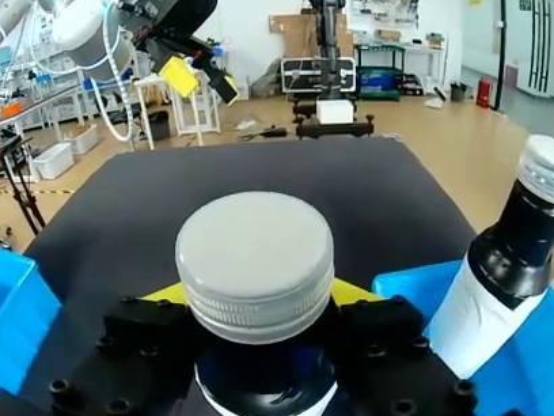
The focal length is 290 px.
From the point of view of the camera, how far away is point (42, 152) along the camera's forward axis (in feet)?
7.003

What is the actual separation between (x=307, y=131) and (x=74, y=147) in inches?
94.44

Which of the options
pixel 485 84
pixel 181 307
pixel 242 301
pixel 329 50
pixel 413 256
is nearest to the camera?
pixel 242 301

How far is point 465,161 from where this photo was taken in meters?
1.995

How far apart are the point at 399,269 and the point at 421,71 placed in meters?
4.490

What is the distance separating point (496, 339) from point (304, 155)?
469 mm

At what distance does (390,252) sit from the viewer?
12.87 inches

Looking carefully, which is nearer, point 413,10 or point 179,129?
point 179,129

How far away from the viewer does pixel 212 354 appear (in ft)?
0.278

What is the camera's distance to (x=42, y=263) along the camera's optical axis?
1.037 feet

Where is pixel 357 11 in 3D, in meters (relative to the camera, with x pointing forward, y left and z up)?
(3.294, -1.178, 2.775)

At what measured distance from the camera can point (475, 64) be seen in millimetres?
3231

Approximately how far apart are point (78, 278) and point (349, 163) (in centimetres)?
47.5

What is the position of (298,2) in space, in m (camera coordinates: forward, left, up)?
(3.236, -0.300, 2.835)

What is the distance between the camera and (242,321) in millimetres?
67

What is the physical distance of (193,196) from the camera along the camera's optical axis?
1.485 ft

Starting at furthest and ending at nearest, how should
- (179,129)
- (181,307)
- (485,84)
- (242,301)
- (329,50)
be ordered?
(485,84), (179,129), (329,50), (181,307), (242,301)

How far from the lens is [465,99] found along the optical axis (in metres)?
3.348

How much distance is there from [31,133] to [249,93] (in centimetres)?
378.5

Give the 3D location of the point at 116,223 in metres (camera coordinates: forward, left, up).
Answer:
(0.396, 0.248, -0.030)

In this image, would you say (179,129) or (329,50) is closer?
(329,50)

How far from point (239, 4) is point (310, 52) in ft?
4.132

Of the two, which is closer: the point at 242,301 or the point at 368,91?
the point at 242,301
